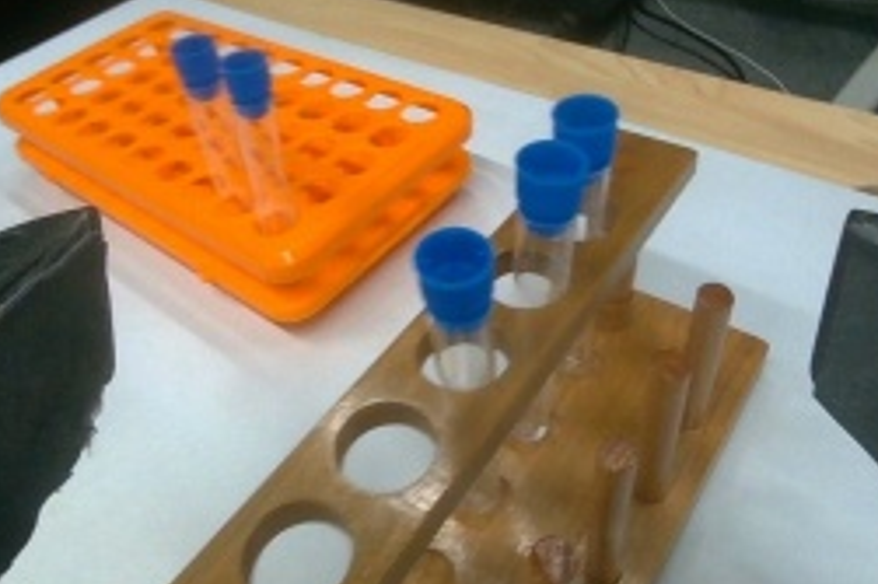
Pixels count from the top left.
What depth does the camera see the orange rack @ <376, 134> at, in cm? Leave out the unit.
33.5

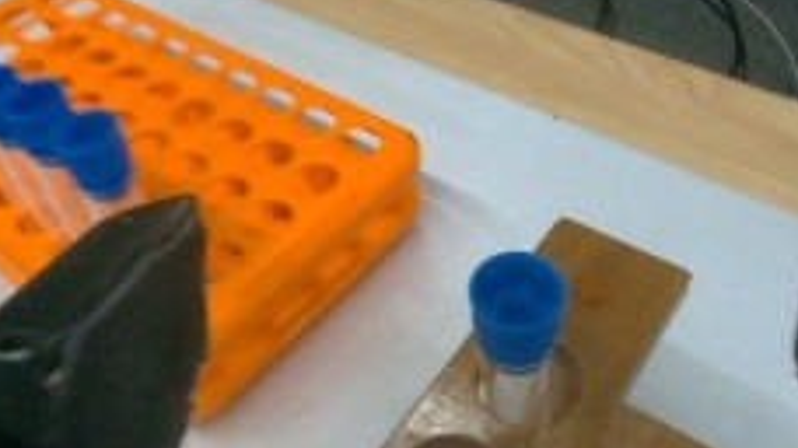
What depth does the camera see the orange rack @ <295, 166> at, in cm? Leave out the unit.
26.9

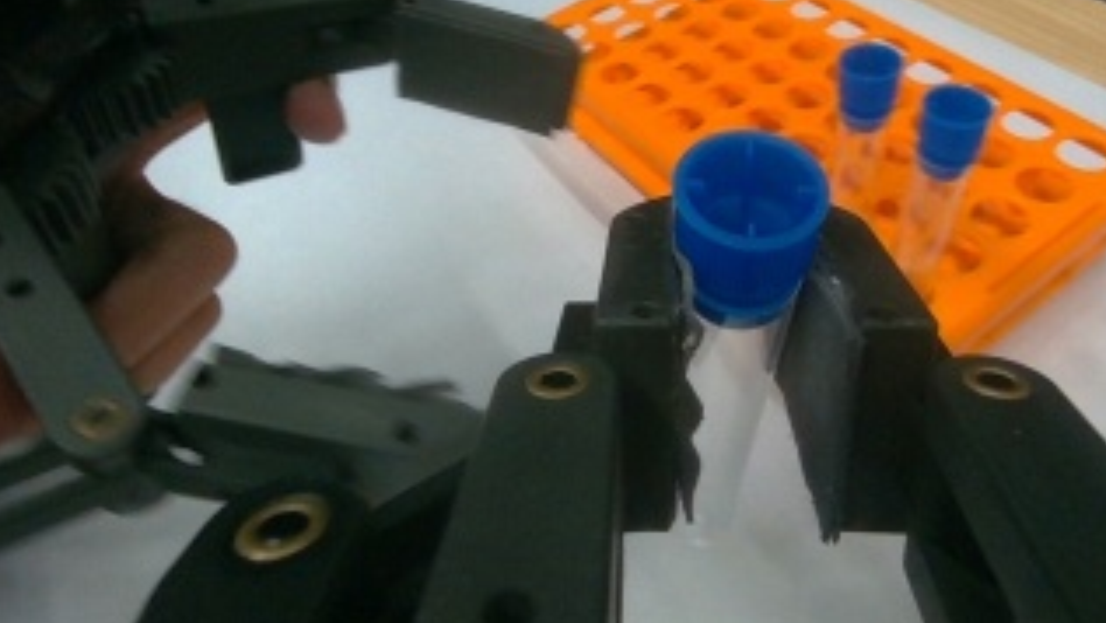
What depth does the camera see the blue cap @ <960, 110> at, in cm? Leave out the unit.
17.6

